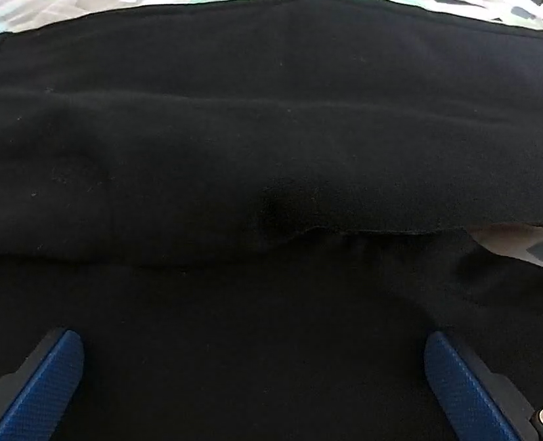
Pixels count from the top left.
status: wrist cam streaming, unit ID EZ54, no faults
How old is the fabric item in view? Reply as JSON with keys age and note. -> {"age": null, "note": "can't tell the fabric's age from a photo"}
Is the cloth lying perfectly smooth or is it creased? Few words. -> creased, with a fold across it
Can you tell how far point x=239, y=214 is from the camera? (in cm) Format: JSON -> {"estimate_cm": 10}
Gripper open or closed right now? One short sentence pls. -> The gripper is open, with its two blue-padded fingers well apart.
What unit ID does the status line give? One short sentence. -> The unit ID is EZ54.
